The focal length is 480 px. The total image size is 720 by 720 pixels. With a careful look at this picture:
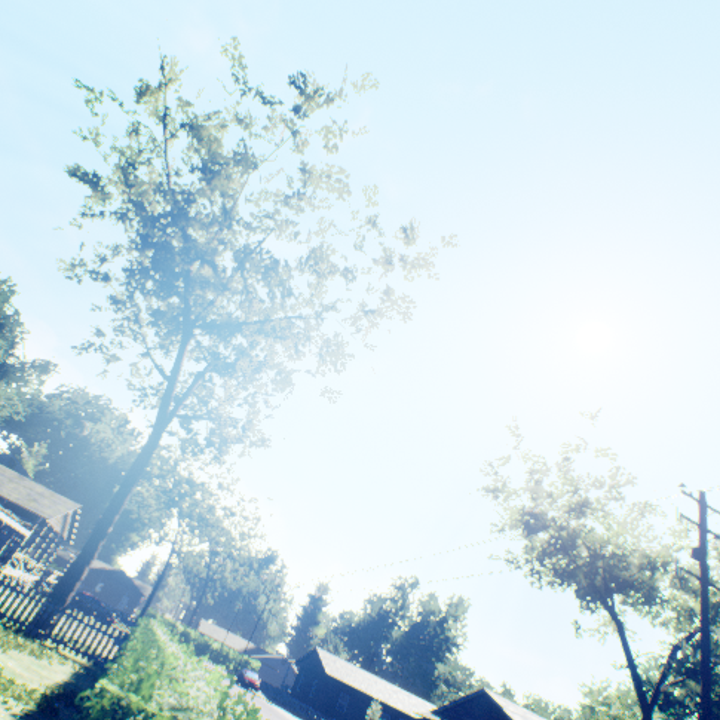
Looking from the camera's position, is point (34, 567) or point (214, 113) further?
point (34, 567)

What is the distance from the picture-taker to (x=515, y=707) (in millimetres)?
29335

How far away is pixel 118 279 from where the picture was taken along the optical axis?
2400 centimetres

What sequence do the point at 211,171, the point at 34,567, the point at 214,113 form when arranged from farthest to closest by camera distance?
the point at 34,567, the point at 214,113, the point at 211,171

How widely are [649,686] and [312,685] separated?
32485mm

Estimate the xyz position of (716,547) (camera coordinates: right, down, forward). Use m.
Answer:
(19.04, 10.30, 26.74)

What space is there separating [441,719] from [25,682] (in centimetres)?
3274

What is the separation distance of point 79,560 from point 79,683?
237 inches

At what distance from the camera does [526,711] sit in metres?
29.6

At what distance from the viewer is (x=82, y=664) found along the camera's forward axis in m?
14.2

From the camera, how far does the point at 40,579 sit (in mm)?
36050

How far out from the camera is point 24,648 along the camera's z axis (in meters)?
11.9

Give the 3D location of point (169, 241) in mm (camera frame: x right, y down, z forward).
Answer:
(-8499, -5117, 20718)

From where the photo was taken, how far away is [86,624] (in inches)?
599

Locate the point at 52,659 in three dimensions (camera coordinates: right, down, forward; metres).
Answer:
(-9.09, 8.86, 12.55)

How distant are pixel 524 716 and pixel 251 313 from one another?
2909 centimetres

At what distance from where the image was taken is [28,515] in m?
32.9

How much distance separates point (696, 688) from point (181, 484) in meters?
52.7

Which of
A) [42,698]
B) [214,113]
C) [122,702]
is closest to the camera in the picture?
[122,702]

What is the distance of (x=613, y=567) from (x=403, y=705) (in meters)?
40.0

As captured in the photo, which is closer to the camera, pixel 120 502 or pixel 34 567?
pixel 120 502

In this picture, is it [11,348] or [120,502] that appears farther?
[11,348]

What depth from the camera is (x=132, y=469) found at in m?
18.5
